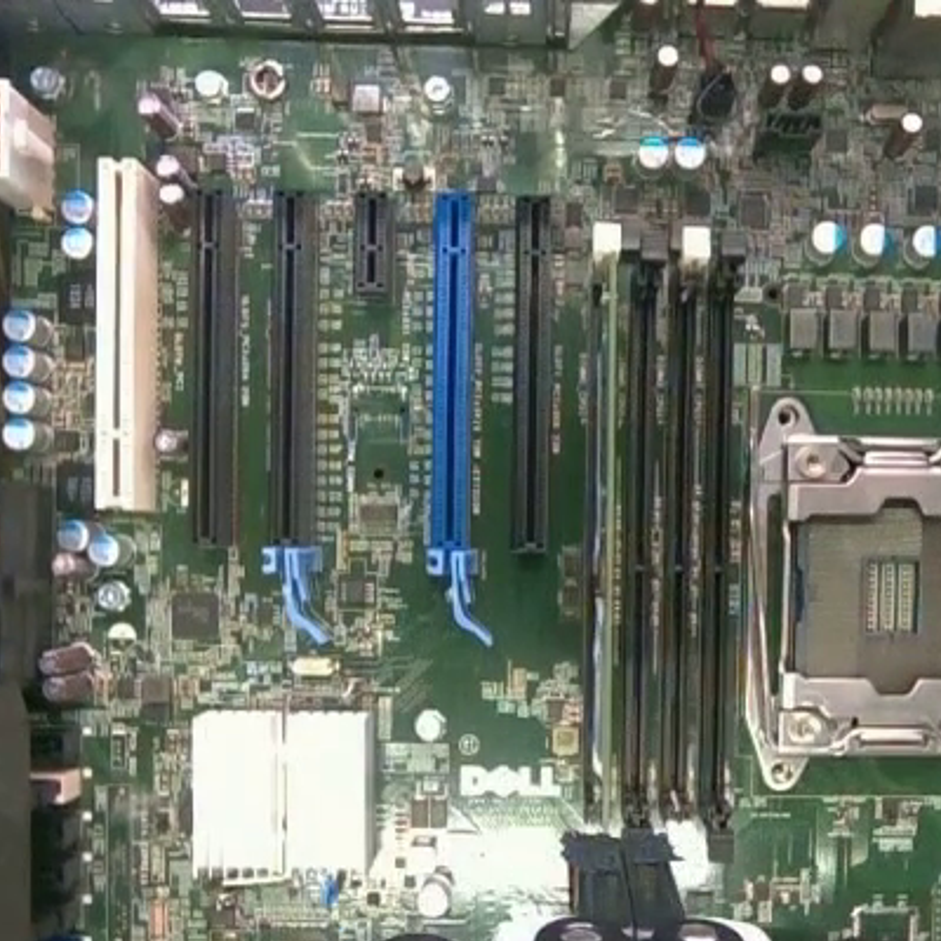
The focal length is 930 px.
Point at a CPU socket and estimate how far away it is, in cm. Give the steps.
Pixel: (895, 641)
Endpoints: (898, 438), (898, 753)
Span in the image = 753 - 438 = 315 px
True span ≈ 8.3 cm
Distance = focal length × true span / span in the image = 930 × 8.3 / 315 = 24.5 cm
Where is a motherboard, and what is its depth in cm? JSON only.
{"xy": [669, 422], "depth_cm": 24.2}
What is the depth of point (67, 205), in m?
0.230
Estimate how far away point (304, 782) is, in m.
0.235
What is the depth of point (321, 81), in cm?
23.9
